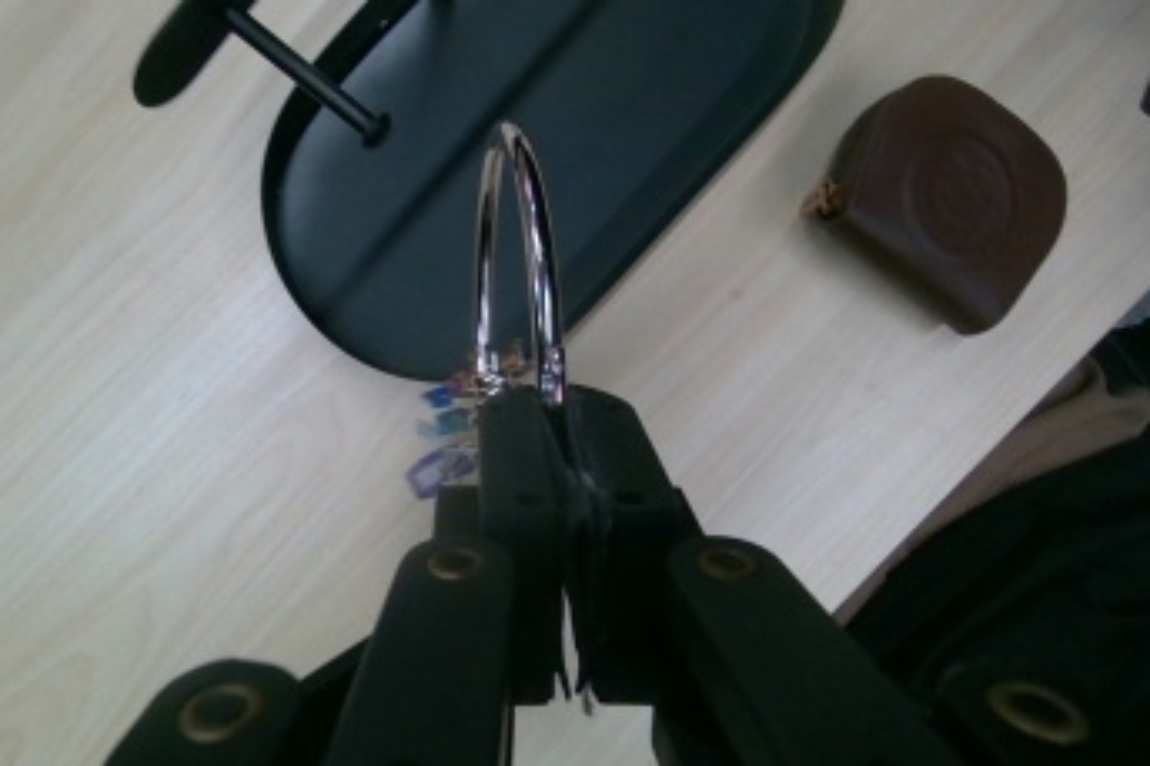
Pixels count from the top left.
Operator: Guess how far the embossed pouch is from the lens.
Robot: approximately 12.3 inches
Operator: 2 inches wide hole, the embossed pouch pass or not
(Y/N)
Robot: N
